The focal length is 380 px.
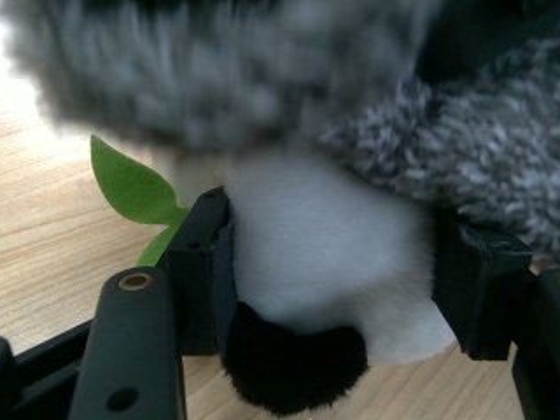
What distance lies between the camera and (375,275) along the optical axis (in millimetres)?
79

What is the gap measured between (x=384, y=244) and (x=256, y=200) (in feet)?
0.092

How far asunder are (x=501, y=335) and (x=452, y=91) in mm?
49

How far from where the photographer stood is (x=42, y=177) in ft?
0.527

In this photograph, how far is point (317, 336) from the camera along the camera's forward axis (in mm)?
81

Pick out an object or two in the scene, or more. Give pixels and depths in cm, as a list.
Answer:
- plush toy (314,237): 7.7 cm
- green leaf (130,184): 12.4 cm

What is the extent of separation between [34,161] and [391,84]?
0.511 ft

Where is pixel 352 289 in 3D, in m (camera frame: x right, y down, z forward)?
(0.015, 0.017, 0.079)

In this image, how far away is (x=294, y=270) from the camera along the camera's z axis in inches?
3.10

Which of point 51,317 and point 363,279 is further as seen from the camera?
point 51,317

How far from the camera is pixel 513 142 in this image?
76 mm

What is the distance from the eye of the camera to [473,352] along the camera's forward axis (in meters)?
0.068

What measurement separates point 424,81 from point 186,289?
6.0 centimetres

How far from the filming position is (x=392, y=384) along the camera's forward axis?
0.476ft

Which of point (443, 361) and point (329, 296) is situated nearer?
point (329, 296)

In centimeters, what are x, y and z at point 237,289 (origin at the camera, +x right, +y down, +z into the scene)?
(-1.0, 1.8, 8.7)

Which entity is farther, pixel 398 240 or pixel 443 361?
pixel 443 361

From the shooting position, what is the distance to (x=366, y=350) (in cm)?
8.5
